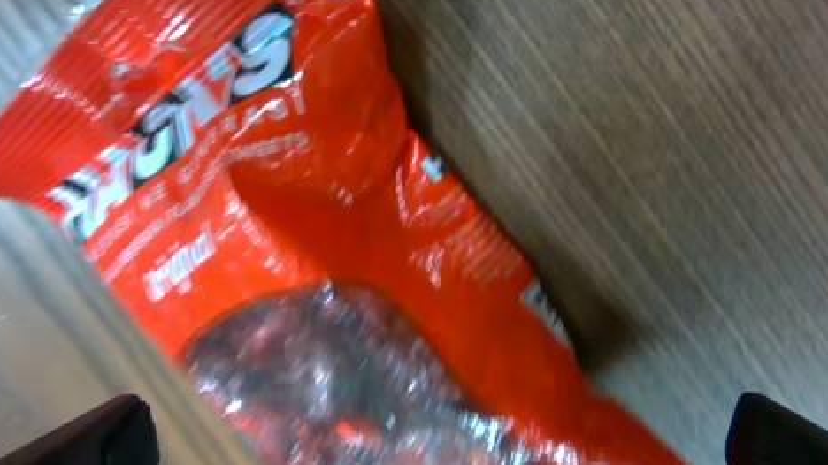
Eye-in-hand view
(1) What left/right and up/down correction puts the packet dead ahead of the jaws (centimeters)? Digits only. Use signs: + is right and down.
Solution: -2.5, -1.5
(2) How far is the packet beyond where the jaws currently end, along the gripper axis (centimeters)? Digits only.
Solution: 2.6
